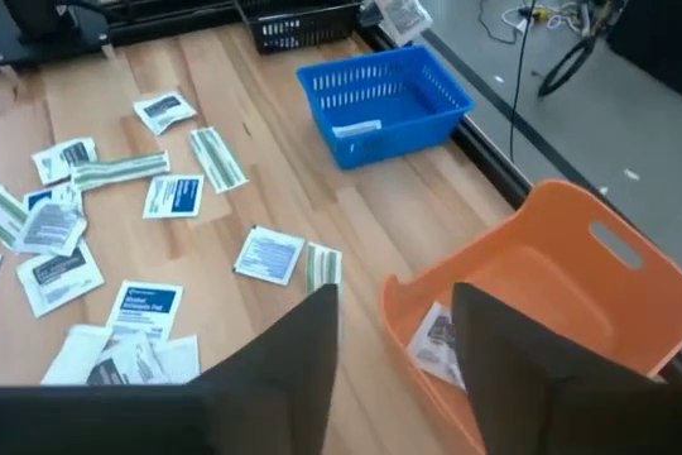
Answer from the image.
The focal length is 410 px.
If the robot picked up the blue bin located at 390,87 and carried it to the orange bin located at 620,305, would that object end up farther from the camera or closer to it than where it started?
closer
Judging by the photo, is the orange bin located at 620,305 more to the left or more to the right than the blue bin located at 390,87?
right
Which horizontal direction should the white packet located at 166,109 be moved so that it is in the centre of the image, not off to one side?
right
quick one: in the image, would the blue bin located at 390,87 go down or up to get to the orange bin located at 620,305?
down
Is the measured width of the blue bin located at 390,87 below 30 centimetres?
Yep
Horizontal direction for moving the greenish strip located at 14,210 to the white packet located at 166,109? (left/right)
right
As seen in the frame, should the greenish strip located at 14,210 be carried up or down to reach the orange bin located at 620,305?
down
